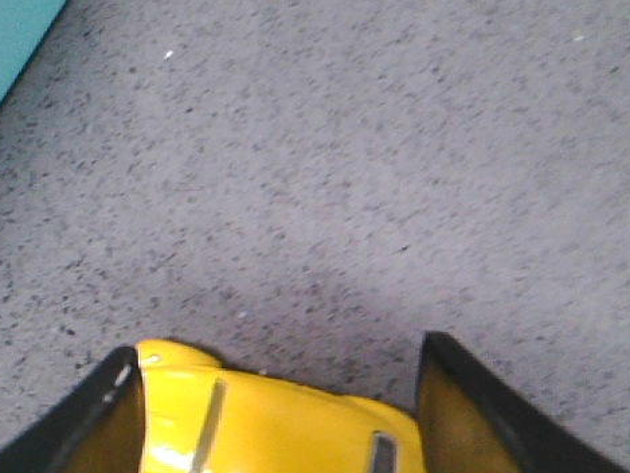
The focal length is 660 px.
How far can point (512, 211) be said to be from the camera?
25.4 cm

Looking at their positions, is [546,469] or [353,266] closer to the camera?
[546,469]

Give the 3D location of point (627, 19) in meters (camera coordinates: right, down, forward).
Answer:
(0.134, -0.094, 0.292)

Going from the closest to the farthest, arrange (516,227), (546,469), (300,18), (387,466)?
(546,469)
(387,466)
(516,227)
(300,18)

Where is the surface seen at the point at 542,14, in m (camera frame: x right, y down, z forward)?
(0.098, -0.096, 0.291)

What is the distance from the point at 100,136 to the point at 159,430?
4.89 inches

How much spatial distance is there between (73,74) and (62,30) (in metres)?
0.024

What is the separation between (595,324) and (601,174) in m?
0.060

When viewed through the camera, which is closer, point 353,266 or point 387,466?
point 387,466

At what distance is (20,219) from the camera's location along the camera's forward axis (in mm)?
242

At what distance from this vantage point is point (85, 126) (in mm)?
258

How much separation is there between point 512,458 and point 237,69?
8.77 inches

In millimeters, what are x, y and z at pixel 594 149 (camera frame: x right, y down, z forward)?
(109, -34, 266)

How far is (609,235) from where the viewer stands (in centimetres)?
25.2

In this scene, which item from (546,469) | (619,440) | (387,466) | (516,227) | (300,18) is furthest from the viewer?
(300,18)

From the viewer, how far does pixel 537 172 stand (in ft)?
0.856

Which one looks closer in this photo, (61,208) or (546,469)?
(546,469)

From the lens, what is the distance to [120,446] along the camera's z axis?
0.094 meters

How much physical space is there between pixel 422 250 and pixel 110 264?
0.114 m

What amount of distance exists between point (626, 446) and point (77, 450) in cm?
19.8

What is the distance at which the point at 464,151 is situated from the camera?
0.263 meters

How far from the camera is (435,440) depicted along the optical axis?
106 mm

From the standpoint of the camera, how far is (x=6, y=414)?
0.216m
